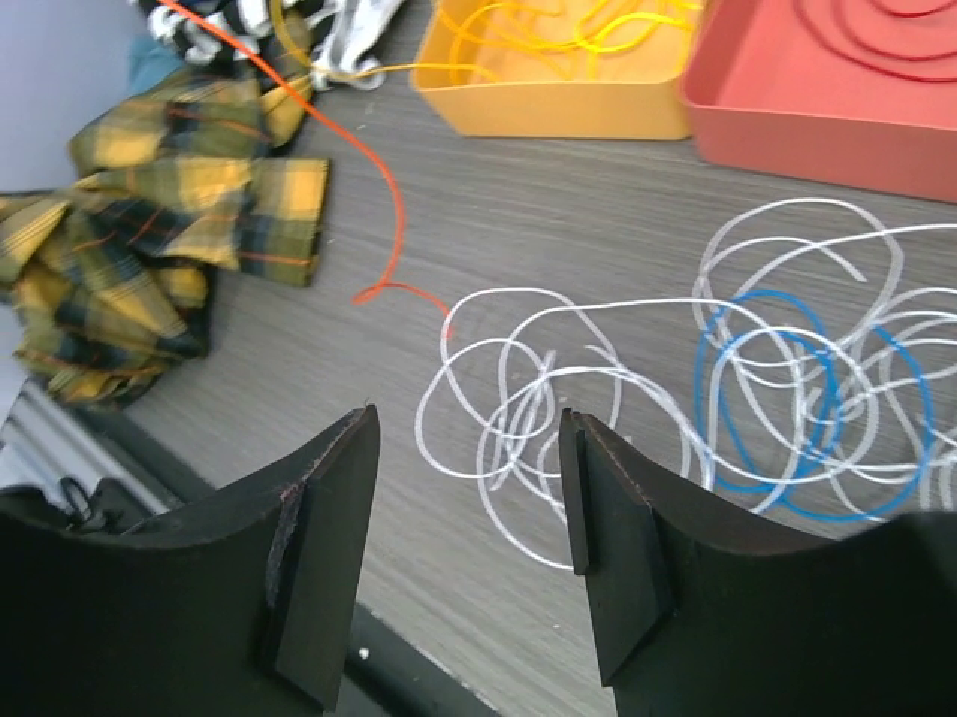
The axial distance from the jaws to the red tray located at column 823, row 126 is 16.4cm.
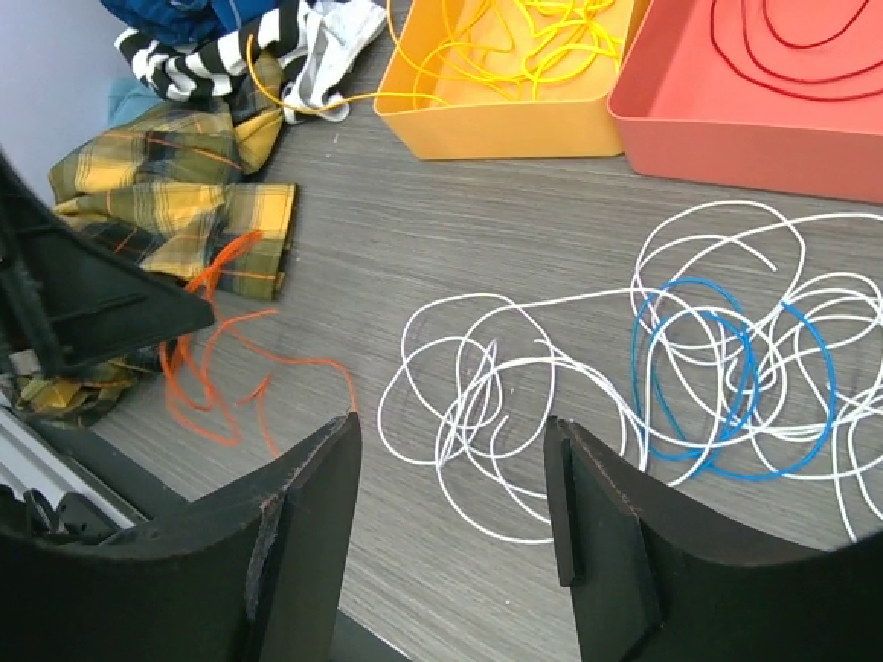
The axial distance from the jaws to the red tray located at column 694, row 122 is 21.3cm.
